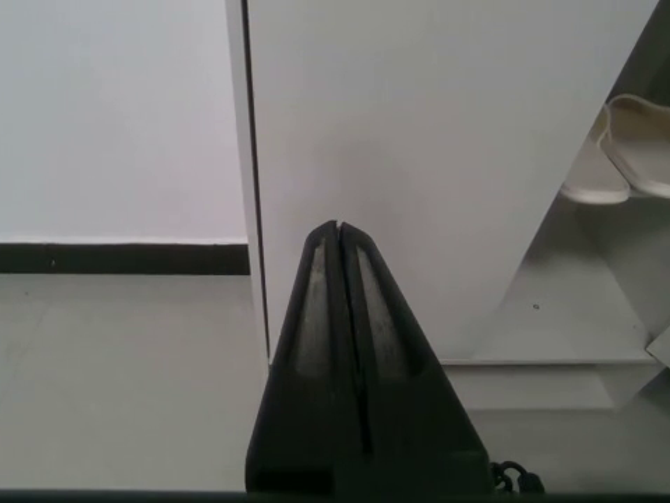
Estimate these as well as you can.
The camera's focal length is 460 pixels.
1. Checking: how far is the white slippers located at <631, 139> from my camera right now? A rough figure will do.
522 mm
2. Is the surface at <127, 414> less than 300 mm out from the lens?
nope
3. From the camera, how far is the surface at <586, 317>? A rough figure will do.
634 mm
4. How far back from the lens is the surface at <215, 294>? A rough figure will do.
791 mm
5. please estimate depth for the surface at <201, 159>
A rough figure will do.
664 mm
